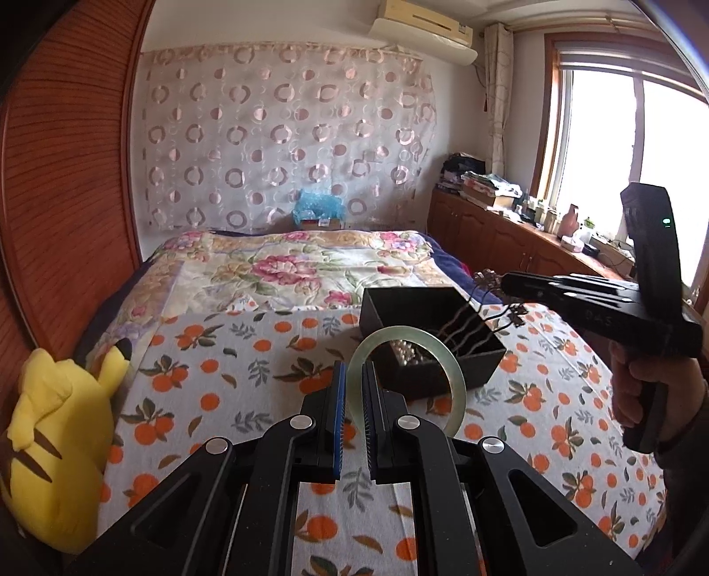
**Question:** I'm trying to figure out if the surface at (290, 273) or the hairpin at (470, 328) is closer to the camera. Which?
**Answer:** the hairpin at (470, 328)

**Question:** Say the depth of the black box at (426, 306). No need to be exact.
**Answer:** I'd say 14 in.

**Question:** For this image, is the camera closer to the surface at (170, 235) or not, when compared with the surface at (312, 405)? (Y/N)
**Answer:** N

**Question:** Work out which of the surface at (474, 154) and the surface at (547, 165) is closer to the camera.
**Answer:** The nearer one is the surface at (547, 165).

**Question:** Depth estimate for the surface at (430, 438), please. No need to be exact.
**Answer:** The surface at (430, 438) sits about 3 in away.

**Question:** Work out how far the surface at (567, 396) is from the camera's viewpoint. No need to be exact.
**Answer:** It's 10 in away.

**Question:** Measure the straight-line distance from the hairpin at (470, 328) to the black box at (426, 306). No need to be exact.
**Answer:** It's about 3 in.

